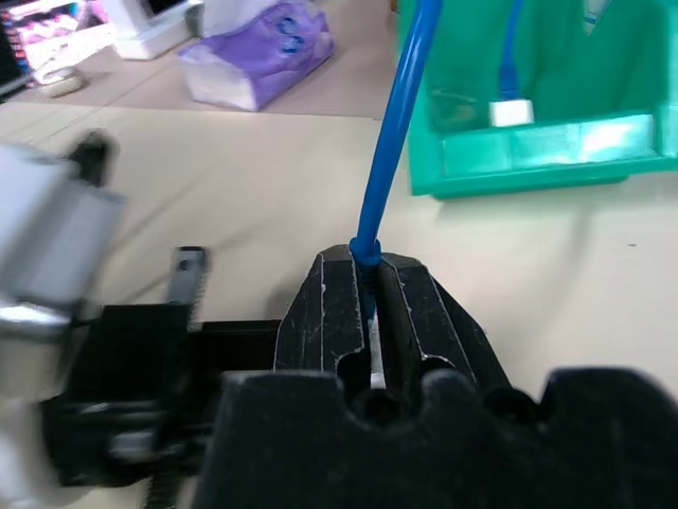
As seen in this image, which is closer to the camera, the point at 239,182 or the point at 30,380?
the point at 30,380

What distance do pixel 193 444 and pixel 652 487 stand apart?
116 mm

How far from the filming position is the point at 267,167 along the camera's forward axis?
0.293 meters

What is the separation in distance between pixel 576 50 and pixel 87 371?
0.982 feet

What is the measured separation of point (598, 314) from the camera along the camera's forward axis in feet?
0.546

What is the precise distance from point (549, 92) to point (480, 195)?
105 millimetres

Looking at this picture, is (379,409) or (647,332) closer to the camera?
(379,409)

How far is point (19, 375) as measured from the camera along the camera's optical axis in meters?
0.108

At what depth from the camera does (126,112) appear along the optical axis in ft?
1.372

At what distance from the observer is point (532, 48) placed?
287 mm

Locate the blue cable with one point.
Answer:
(398, 126)

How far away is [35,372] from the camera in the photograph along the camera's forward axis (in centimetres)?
11.1

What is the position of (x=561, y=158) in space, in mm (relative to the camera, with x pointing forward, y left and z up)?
(186, -102, 43)

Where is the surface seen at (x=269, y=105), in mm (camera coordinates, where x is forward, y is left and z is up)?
(360, 55, 129)

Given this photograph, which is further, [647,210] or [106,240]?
[647,210]

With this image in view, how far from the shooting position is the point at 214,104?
0.385m

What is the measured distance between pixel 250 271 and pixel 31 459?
0.124m

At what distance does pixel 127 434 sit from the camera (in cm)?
11.7
